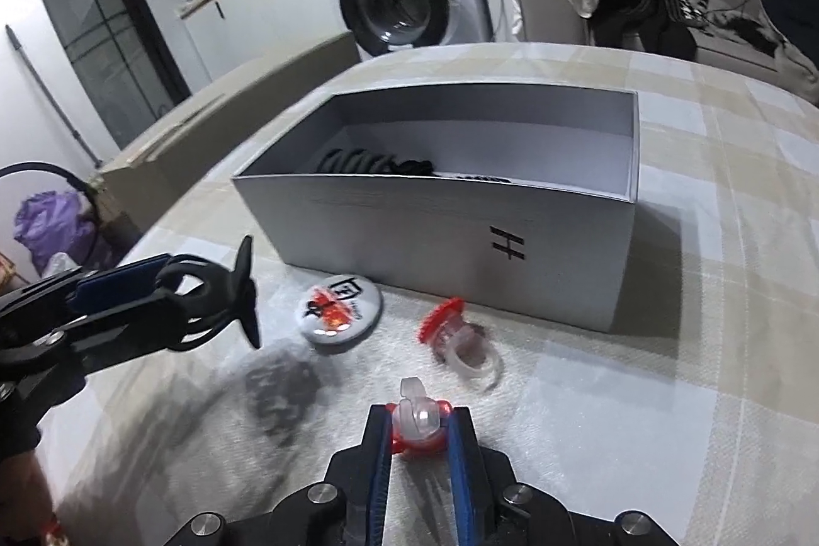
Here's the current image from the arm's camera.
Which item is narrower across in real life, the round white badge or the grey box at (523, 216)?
The round white badge
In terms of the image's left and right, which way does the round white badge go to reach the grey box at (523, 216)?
Right
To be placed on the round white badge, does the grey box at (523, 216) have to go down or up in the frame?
Down
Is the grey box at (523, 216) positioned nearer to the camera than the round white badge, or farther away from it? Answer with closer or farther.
Closer
